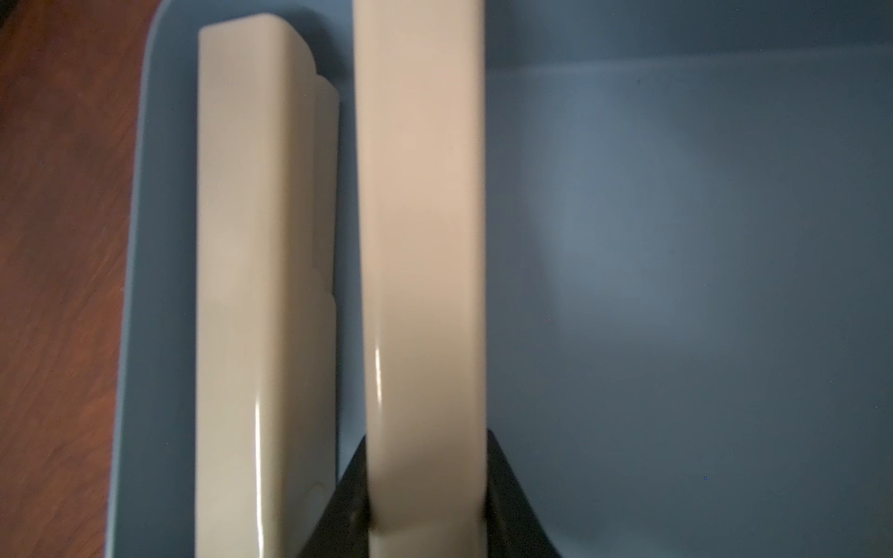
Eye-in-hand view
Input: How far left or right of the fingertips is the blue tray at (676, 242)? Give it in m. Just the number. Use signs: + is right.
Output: +0.070
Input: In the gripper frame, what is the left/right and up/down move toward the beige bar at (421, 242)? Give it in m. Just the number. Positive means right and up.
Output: [-0.004, +0.065]
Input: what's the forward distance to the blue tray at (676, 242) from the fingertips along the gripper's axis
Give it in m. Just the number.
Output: 0.024
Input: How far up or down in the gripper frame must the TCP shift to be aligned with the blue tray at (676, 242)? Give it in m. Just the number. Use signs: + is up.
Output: +0.055
